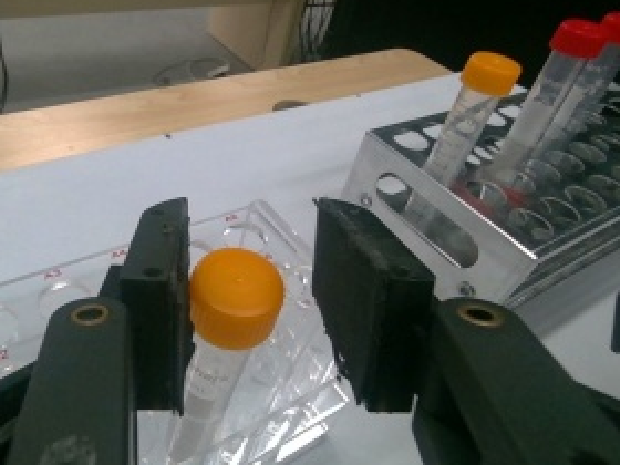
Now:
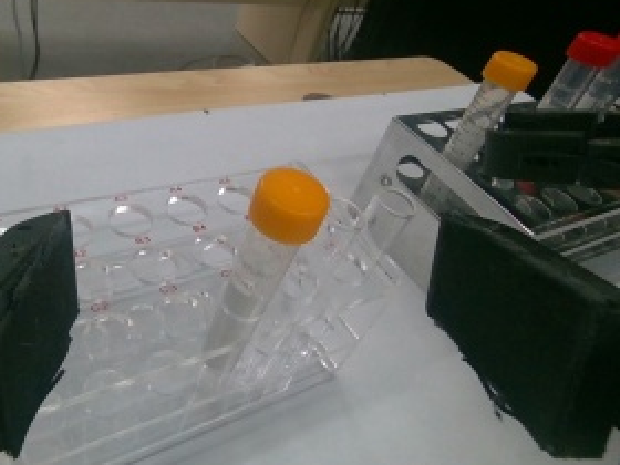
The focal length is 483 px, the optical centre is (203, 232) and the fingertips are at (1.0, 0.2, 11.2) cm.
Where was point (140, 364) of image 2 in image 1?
out of view
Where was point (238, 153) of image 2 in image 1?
[204, 182]
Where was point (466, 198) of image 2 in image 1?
[452, 216]
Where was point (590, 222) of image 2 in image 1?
[596, 231]
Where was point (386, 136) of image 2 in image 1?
[361, 152]
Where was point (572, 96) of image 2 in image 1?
[560, 90]
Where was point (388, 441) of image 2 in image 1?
out of view
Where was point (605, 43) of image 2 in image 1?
[590, 30]
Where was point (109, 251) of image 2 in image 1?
[37, 347]
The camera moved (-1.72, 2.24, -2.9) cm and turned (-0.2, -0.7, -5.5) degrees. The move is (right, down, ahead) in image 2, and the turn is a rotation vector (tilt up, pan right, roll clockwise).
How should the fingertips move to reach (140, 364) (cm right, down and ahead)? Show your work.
Match in image 1: out of view, so can't triangulate
Depth ≈ 14.6 cm
Right of the camera = (x - centre x) * depth / focal length = (140 - 203) * 14.6 / 483 = -1.9 cm
Down from the camera = (y - centre y) * depth / focal length = (364 - 232) * 14.6 / 483 = 4.0 cm
Offset = (right, down, depth) - fingertips = (-1.9, 4.0, 14.6) - (1.0, 0.2, 11.2) = (-2.9, 3.8, 3.4) cm
Between the fingers? no
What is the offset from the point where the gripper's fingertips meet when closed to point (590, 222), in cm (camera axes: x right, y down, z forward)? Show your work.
Match in image 1: (596, 231)
Lens distortion: small
With the camera's turn undone = (596, 231) rotated by (0.2, 0.7, 5.5) degrees = (604, 268)
Shift in y = 268 - 222 = 46 px
Pixels from centre = 268 - 232 = 36 px
Depth = (focal length * move down - pixels from centre * move ahead) / shift = (483 * 2.24 - 36 * (-2.9)) / 46 = (1081.92 - (-104.4)) / 46 = 1186.32 / 46 = 25.8 cm
Right of the camera ≈ 21.0 cm
Down from the camera ≈ -0.6 cm
Offset = (right, down, depth) - fingertips = (21.0, -0.6, 25.8) - (1.0, 0.2, 11.2) = (20.0, -0.8, 14.6) cm
Between the fingers? no
